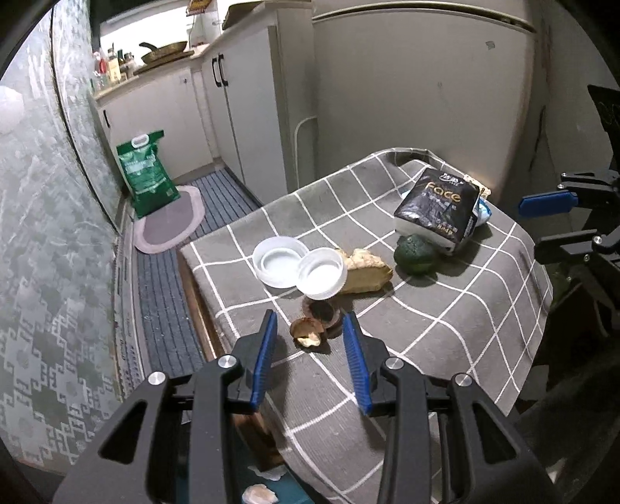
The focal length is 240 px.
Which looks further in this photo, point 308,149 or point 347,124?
point 308,149

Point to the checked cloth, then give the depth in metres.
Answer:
[446, 310], 0.122 metres

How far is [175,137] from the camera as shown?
1032 millimetres

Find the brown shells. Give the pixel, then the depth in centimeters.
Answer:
(316,323), 12.8 centimeters

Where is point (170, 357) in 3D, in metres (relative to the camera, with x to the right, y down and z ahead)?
(-0.392, 0.288, 0.555)

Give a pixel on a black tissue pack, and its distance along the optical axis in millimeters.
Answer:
[438, 211], 153 millimeters

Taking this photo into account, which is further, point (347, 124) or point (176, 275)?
point (176, 275)

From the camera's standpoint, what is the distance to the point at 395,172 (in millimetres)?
229

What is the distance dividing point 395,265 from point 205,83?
1303 mm

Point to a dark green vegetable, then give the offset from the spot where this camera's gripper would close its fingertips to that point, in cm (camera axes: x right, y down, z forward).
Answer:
(415, 254), offset (7.3, -3.6, 1.9)

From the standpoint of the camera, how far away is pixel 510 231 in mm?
163

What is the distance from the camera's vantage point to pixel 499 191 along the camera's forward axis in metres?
0.219

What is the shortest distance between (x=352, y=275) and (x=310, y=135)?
473 mm

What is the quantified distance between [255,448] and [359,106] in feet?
1.482

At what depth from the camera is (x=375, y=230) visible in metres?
0.196

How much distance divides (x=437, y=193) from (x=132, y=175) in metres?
1.298

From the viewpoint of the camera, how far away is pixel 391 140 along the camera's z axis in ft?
1.077

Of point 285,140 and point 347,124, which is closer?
point 347,124

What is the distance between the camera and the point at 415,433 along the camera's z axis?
0.144ft

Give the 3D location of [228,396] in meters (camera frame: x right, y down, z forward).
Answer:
(-0.025, 0.045, 0.064)

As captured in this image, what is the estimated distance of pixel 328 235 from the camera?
7.59 inches
